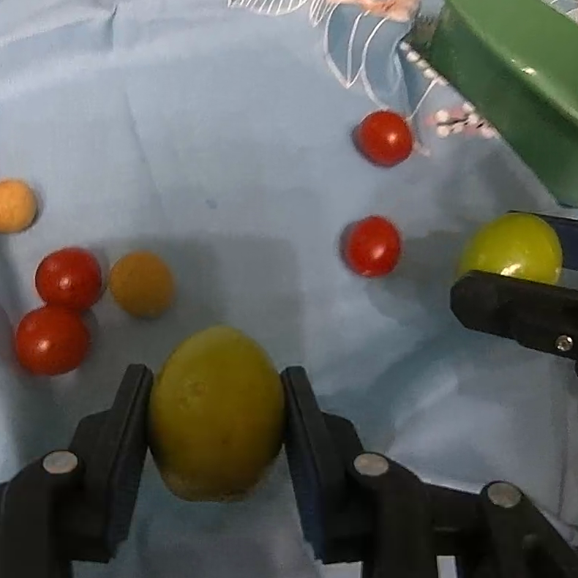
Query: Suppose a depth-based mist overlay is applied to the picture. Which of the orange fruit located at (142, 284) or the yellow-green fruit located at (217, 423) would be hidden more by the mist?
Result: the orange fruit
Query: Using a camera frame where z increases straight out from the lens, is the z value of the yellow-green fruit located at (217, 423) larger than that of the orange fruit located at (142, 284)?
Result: no
